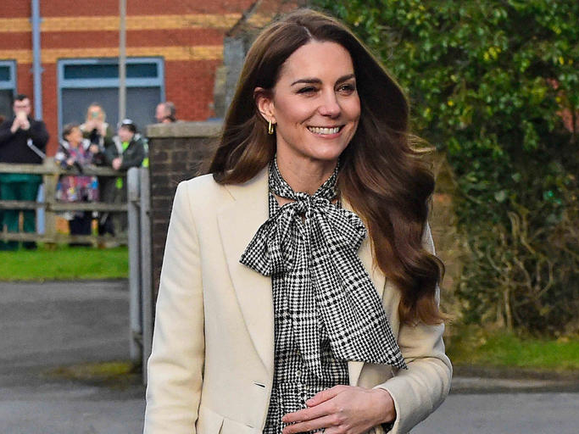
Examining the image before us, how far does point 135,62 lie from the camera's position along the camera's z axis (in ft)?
91.3

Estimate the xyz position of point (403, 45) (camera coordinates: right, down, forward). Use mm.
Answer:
(784, -1185, 9386)

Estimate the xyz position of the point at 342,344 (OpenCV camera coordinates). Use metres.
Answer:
(0.13, 0.32, 3.37)

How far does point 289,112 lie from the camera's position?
3.53 metres

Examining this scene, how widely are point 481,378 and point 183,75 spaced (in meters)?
19.3

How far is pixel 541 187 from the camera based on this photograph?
33.8 ft

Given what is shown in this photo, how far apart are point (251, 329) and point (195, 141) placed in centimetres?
562

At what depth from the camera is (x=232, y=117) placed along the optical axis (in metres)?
3.76

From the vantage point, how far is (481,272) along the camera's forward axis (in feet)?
33.2

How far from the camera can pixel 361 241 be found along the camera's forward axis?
3.55 m

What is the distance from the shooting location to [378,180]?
363 centimetres

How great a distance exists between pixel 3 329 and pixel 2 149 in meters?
6.54

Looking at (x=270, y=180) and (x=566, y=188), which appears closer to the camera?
(x=270, y=180)

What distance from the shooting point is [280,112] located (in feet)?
11.7

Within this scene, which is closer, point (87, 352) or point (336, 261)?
point (336, 261)

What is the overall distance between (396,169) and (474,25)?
223 inches

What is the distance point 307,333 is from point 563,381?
5883 millimetres

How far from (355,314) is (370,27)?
20.2 feet

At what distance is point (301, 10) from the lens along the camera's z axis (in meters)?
3.68

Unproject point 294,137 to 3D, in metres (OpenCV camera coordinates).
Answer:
(0.01, -0.21, 3.55)

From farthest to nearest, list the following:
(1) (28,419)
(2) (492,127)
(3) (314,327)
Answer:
(2) (492,127), (1) (28,419), (3) (314,327)

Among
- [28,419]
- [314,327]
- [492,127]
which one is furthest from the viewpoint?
[492,127]

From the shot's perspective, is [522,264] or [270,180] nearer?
[270,180]
